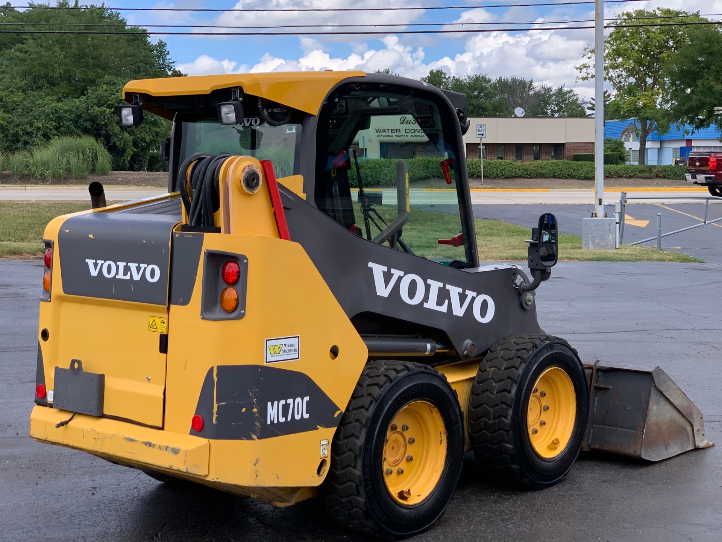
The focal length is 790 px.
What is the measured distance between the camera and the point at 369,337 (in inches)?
165

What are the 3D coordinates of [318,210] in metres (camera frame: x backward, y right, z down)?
(-3.84, -0.21, -0.29)

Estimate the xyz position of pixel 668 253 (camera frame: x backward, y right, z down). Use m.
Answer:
(-18.56, 7.22, -0.40)

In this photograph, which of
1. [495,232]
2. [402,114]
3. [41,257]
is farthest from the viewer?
[495,232]

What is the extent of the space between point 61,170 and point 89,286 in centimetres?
3010

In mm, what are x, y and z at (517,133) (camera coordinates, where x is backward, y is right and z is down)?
(-55469, 10978, -9634)

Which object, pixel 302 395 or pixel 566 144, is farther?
pixel 566 144

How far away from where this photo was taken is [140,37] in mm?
56125

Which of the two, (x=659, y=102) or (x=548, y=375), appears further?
(x=659, y=102)

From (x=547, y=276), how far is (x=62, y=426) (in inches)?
113

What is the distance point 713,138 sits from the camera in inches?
3147

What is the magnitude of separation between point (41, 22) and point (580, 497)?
6078cm

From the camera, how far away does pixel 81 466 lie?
5.18 metres

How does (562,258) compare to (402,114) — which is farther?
(562,258)

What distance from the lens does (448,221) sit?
4.73 m

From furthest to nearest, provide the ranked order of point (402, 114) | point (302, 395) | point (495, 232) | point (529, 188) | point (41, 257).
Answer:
point (529, 188) > point (495, 232) > point (41, 257) > point (402, 114) > point (302, 395)

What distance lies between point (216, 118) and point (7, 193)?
2563 cm

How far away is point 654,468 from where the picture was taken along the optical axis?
5227 millimetres

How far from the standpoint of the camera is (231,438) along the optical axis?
3.39 meters

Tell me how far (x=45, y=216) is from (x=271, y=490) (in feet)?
60.7

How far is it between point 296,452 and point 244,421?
314mm

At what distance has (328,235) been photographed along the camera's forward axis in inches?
152

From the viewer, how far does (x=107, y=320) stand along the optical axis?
12.3 ft
